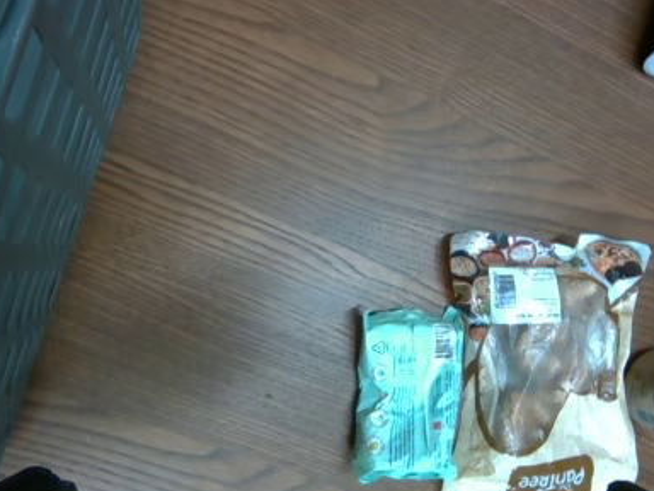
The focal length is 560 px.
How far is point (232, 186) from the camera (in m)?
0.375
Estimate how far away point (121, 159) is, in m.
0.360
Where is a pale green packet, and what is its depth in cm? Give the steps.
Pixel: (413, 340)
Edge pixels: (405, 478), (412, 311)
Span in the image = sqrt((412 - 405)**2 + (478 - 311)**2) = 167 px
Real span ~ 11.4 cm
Depth = focal length * real span / span in the image = 560 * 11.4 / 167 = 38.2 cm
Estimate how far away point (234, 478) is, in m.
0.387
